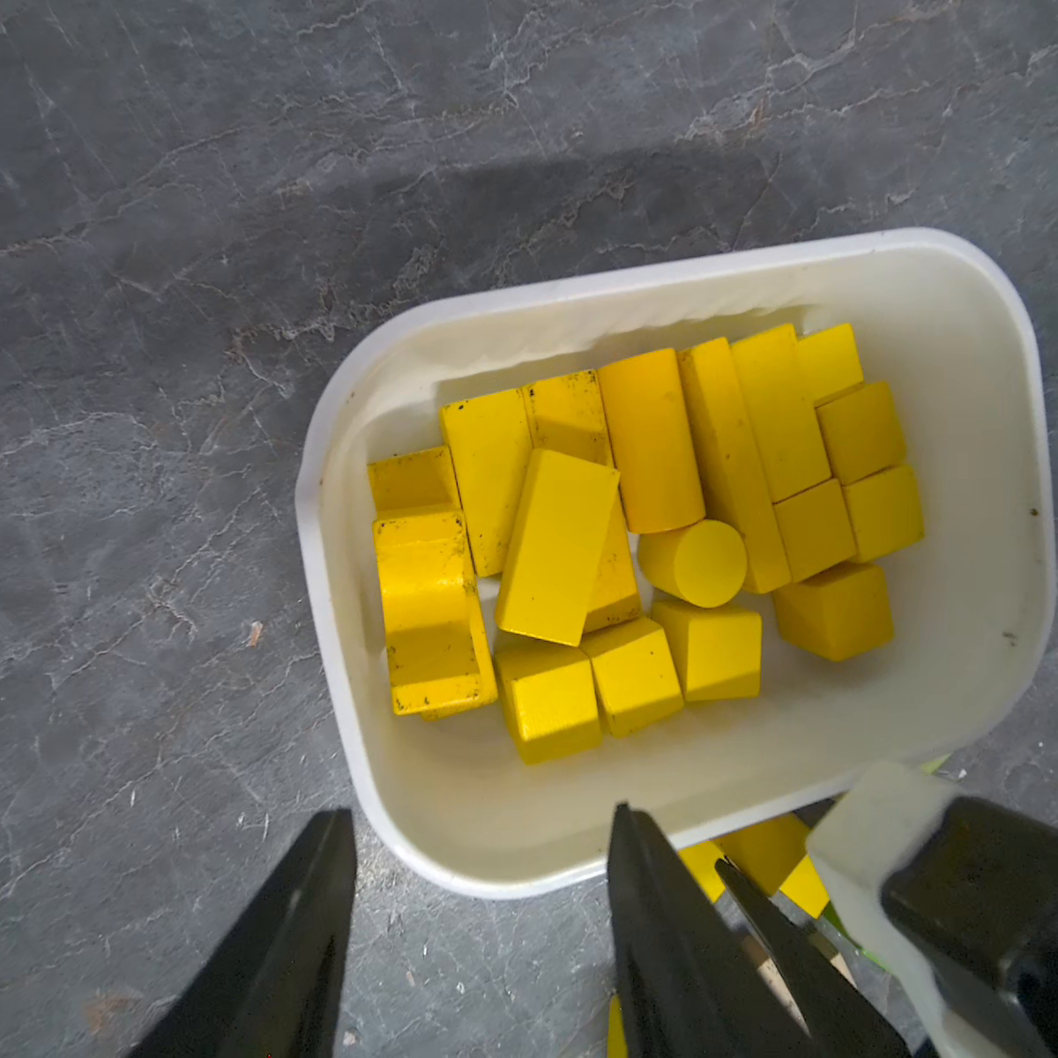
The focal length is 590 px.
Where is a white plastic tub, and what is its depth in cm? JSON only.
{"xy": [501, 828], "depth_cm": 19.0}
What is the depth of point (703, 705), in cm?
22.6
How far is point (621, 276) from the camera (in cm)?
16.6
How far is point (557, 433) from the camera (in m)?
0.22
